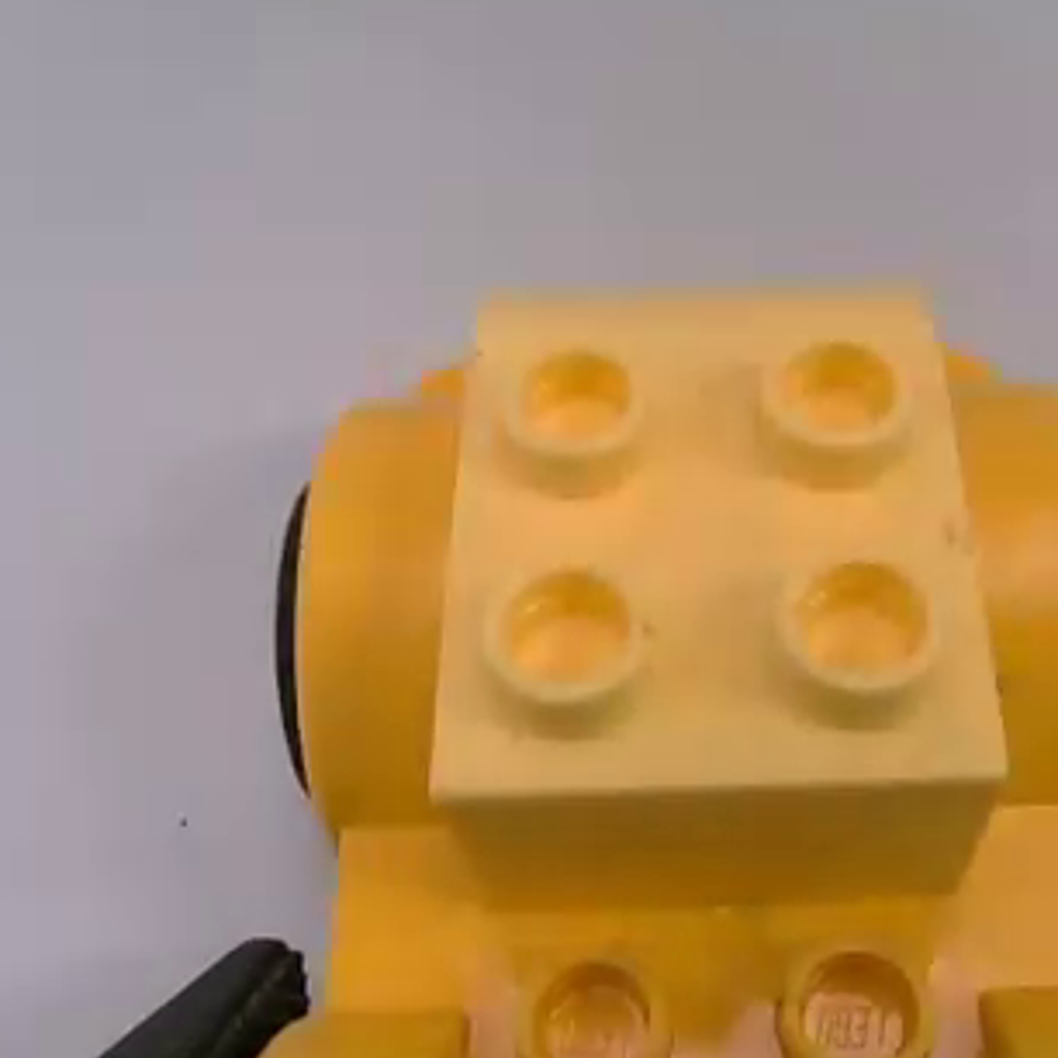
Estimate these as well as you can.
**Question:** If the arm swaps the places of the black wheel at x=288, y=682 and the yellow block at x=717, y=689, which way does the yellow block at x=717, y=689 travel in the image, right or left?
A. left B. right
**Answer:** A. left

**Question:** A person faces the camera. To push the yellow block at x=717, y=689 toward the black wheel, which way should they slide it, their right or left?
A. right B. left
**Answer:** A. right

